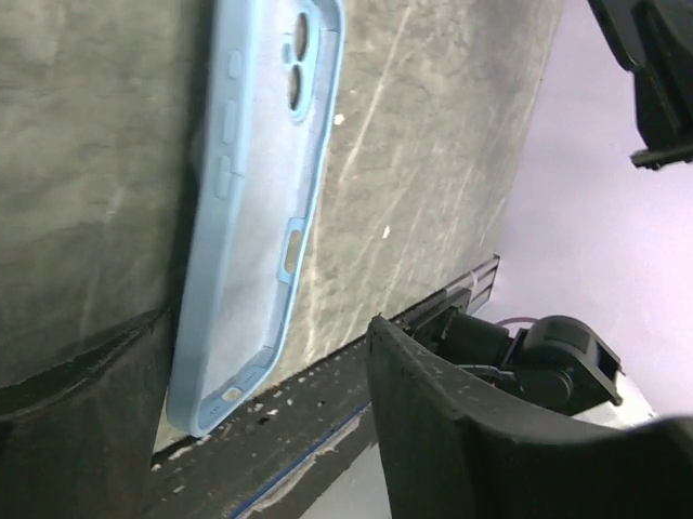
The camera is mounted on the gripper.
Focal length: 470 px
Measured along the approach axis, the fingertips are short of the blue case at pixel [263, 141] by 6 centimetres.
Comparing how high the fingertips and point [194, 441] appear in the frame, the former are higher.
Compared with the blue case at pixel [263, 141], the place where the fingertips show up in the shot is lower.
